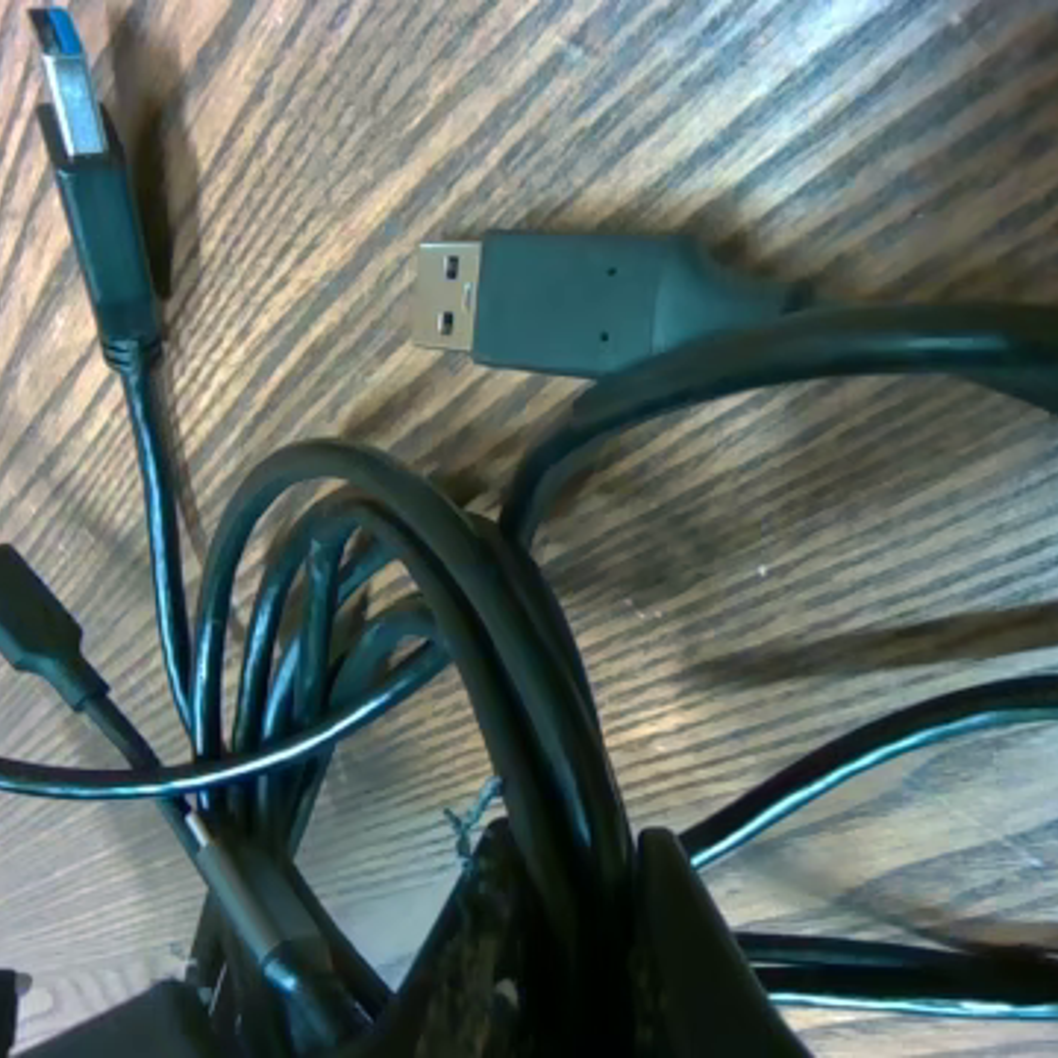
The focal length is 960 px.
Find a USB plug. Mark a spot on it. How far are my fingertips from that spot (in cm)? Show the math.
Where the fingertips would meet: at (609, 874), depth ~ 9.5 cm
USB plug: at (562, 295), depth ~ 10.4 cm
Ahead = object depth - fingertip depth = 10.4 - 9.5 = 0.9 cm
Right of the fingertips ~ -0.5 cm
Down from the fingertips ~ -6.0 cm
Distance = sqrt(ahead**2 + right**2 + down**2) = sqrt(0.9**2 + (-0.5)**2 + (-6.0)**2) = 6.1 cm
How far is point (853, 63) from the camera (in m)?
0.08
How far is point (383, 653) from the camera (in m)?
0.14
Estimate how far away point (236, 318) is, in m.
0.13
